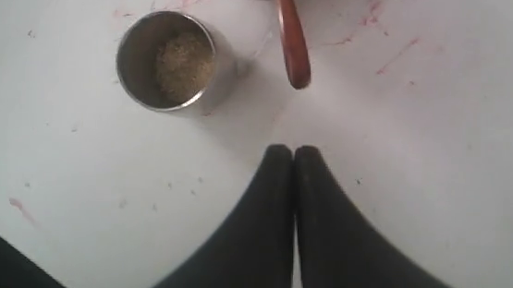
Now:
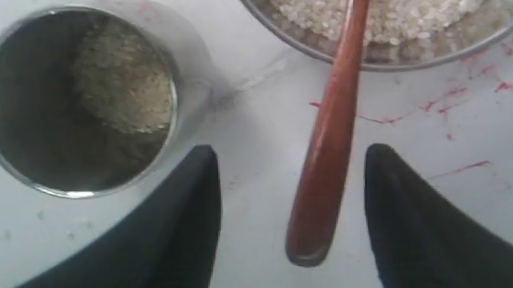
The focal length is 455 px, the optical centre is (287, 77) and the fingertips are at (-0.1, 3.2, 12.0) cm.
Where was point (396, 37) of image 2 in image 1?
out of view
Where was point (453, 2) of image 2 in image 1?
out of view
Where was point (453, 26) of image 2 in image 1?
out of view
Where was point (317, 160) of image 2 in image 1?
[285, 31]
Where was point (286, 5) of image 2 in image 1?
out of view
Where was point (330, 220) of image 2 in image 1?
[305, 61]
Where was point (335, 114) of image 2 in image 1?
[285, 9]
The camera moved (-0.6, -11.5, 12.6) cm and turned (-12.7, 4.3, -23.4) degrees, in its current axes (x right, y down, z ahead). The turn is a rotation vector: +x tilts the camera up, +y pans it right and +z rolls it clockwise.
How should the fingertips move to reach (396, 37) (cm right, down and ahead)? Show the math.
In image 1: out of view, so can't triangulate
Depth by eye ≈ 19.2 cm
Right of the camera = (x − centre x) × depth / focal length = (396 − 287) × 19.2 / 455 = 4.6 cm
Down from the camera = (y − centre y) × depth / focal length = (37 − 77) × 19.2 / 455 = -1.7 cm
Offset = (right, down, depth) − fingertips = (4.6, -1.7, 19.2) − (-0.1, 3.2, 12.0) = (4.7, -4.9, 7.2) cm
Would the fingertips close on that exact spot? no
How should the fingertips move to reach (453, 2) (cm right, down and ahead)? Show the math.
In image 1: out of view, so can't triangulate
Depth by eye ≈ 19.3 cm
Right of the camera = (x − centre x) × depth / focal length = (453 − 287) × 19.3 / 455 = 7.0 cm
Down from the camera = (y − centre y) × depth / focal length = (2 − 77) × 19.3 / 455 = -3.2 cm
Offset = (right, down, depth) − fingertips = (7.0, -3.2, 19.3) − (-0.1, 3.2, 12.0) = (7.1, -6.4, 7.3) cm
Would the fingertips close on that exact spot? no
